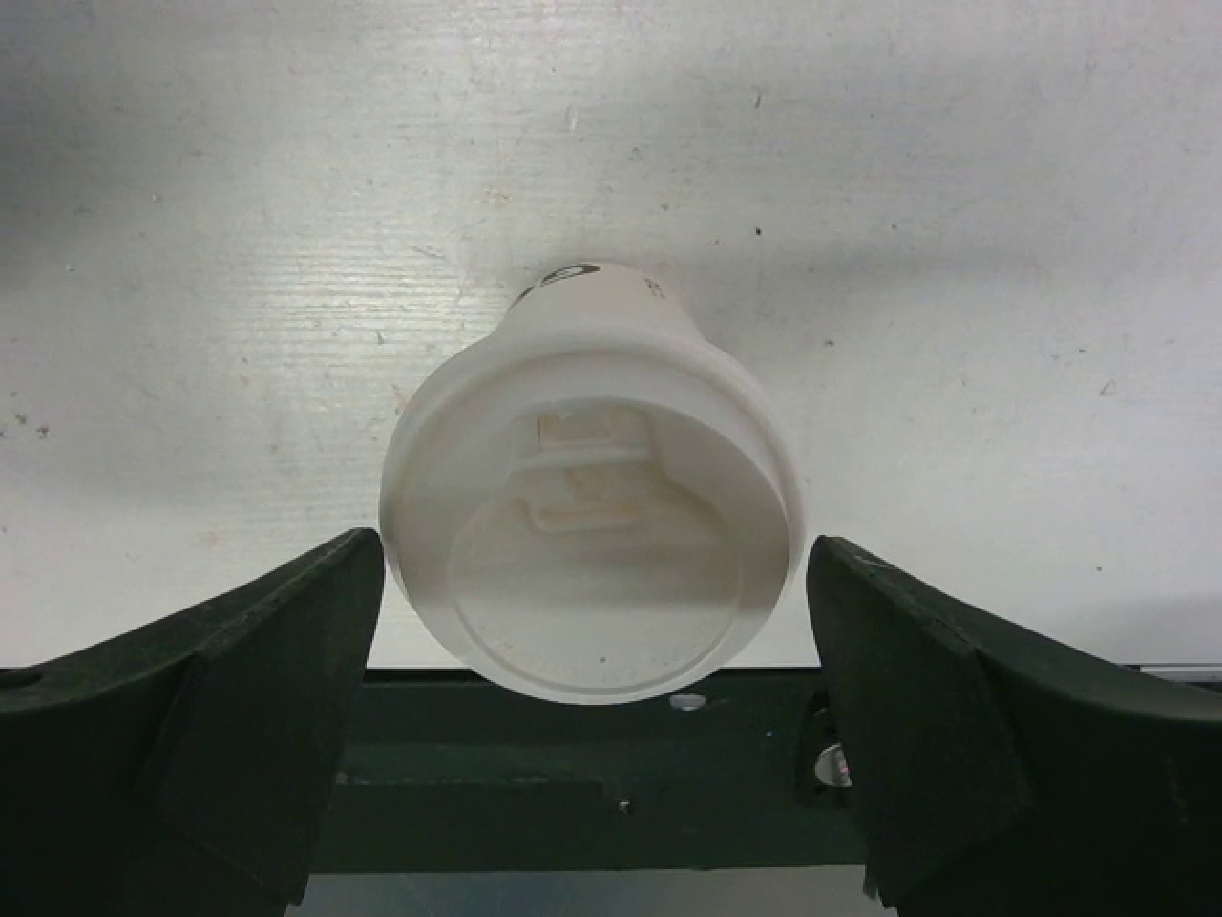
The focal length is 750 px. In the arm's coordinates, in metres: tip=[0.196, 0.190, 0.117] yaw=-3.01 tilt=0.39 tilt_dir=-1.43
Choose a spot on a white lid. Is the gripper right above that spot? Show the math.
White lid: pixel (592, 526)
Going straight down, the gripper lands at: (592, 550)
Gap right in the image ≈ 0.000 m
Gap up in the image ≈ 0.010 m
Image right, in the arm's axes = (cos(yaw), sin(yaw)) = (cos(-3.01), sin(-3.01)) = (-0.991, -0.131)
Image up, in the arm's axes = (-sin(yaw), cos(yaw)) = (0.131, -0.991)
Move = gap right × image right + gap up × image up = 0.000 × (-0.991, -0.131) + 0.010 × (0.131, -0.991) = (0.001, -0.010) m
Target = tip + move = (0.196, 0.190) + (0.001, -0.010) = (0.197, 0.180) m
Length of the move = √(0.001² + (-0.010)²) = 0.010 m
Lined up (within 0.02 m)? 0.010 < 0.02, so yes
